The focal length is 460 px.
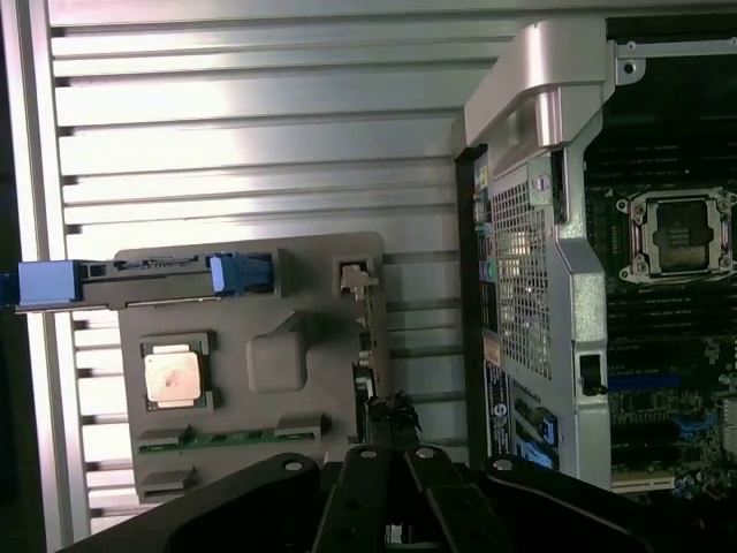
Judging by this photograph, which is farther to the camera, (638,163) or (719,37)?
(638,163)

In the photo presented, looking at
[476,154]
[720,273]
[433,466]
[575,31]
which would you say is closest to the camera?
[433,466]

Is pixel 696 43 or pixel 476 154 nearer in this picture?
pixel 696 43

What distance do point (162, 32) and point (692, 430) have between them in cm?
53.7

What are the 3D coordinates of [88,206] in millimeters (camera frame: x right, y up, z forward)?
(-232, 62, 373)

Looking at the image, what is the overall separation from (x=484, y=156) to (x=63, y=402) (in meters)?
0.40

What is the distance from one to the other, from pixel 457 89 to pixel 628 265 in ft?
0.66

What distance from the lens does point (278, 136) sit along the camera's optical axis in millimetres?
373

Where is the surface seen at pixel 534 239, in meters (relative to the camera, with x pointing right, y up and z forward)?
(0.093, 0.024, 0.252)

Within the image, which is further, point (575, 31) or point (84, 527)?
point (84, 527)

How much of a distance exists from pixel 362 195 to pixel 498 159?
0.12m

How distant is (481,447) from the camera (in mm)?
371

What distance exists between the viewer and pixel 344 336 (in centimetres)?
37.6

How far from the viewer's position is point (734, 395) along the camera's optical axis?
37.3 centimetres

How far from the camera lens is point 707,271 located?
1.200ft

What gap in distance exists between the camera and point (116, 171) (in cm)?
37.3

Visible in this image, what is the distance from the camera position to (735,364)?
0.37m

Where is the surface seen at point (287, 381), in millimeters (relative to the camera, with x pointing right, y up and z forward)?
(-41, -52, 233)

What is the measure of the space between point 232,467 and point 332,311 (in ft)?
0.51

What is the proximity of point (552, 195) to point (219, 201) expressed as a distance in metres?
0.26

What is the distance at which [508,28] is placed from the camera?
0.37 m

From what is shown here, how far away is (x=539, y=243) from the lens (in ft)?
0.81

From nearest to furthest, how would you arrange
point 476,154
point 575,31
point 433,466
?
point 433,466
point 575,31
point 476,154
